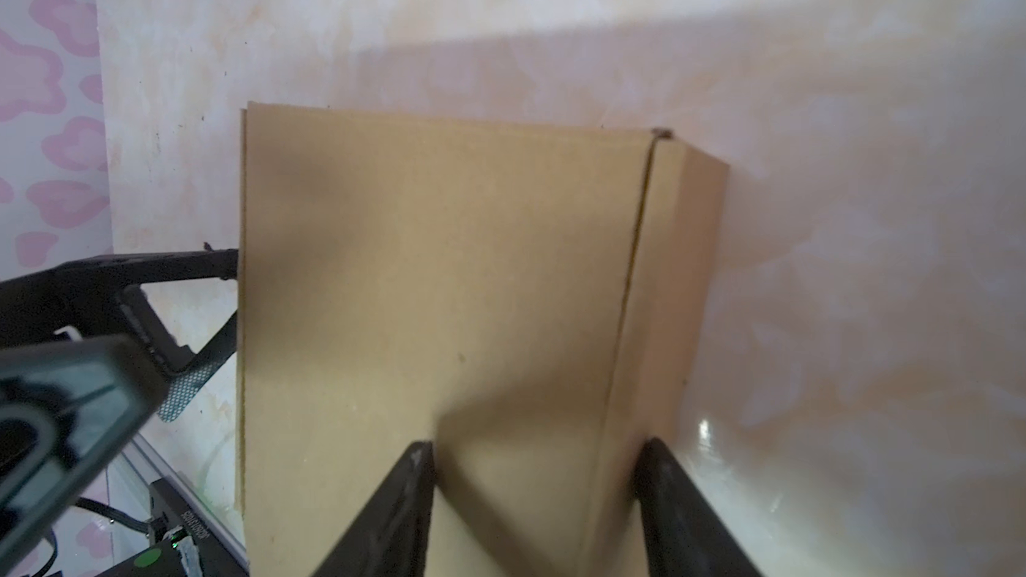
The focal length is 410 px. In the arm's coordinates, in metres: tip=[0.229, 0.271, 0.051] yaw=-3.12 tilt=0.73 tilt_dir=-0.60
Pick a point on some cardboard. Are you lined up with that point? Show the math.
Cardboard: pixel (475, 268)
Going straight down, the gripper lands at: (527, 465)
Gap right in the image ≈ -0.006 m
Gap up in the image ≈ 0.043 m
Image right, in the arm's axes = (cos(yaw), sin(yaw)) = (cos(-3.12), sin(-3.12)) = (-1.000, -0.022)
Image up, in the arm's axes = (-sin(yaw), cos(yaw)) = (0.022, -1.000)
Move = gap right × image right + gap up × image up = -0.006 × (-1.000, -0.022) + 0.043 × (0.022, -1.000) = (0.007, -0.043) m
New position = tip + move = (0.229, 0.271) + (0.007, -0.043) = (0.236, 0.228) m
Length of the move = √(0.007² + (-0.043)²) = 0.044 m
Lined up (within 0.02 m)? 0.044 ≥ 0.02, so no
